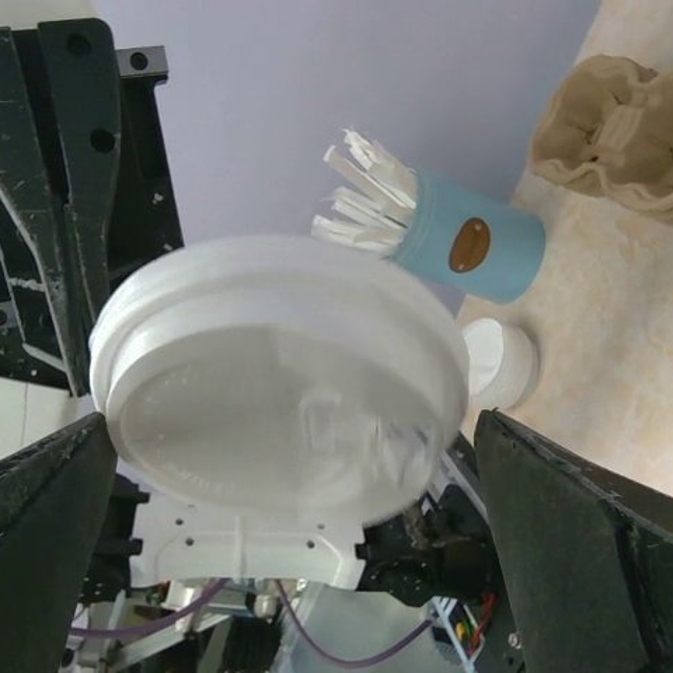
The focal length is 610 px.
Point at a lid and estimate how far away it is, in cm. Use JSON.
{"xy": [279, 358], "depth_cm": 11.5}
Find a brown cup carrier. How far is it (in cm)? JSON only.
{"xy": [672, 140], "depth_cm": 45.9}
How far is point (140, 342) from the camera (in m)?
0.118
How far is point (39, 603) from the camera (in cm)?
10.6
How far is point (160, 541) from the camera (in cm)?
48.3
